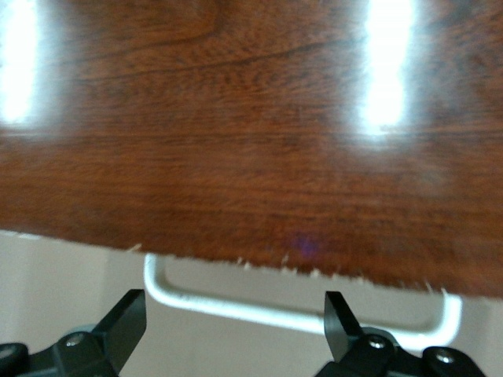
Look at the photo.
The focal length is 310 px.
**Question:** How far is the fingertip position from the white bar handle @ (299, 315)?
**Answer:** About 3.5 cm.

